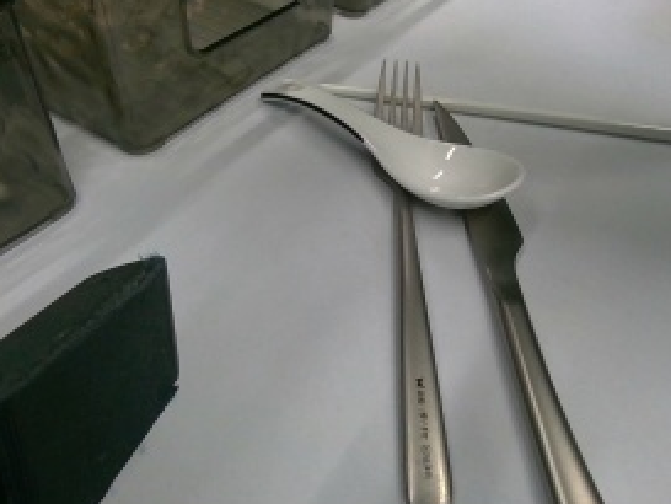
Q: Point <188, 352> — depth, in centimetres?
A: 17
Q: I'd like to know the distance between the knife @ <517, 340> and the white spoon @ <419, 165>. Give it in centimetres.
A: 9
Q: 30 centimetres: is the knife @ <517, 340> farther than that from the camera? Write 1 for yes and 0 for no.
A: 0
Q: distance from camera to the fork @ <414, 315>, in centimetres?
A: 18
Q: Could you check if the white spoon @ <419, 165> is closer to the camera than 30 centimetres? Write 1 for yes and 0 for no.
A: 1
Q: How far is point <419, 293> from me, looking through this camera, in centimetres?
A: 19
